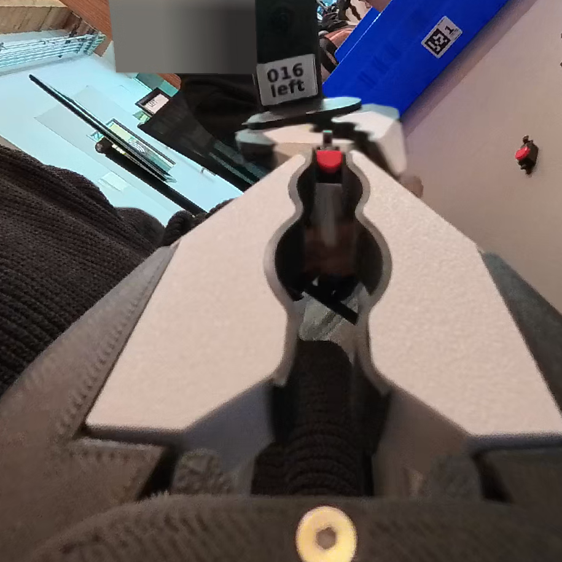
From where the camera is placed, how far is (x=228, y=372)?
76 mm

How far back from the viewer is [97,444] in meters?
0.070

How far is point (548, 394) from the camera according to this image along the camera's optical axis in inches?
2.71

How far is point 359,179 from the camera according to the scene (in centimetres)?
11.5

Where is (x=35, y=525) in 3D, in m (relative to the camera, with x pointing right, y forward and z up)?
(-0.026, 0.063, -0.026)

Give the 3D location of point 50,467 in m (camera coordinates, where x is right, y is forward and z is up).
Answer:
(-0.027, 0.068, -0.021)

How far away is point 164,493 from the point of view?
0.222 ft

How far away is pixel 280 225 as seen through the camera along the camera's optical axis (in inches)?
3.98

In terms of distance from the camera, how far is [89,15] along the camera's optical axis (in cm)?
188.6

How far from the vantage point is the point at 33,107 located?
462.4 centimetres

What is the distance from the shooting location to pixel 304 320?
427 millimetres
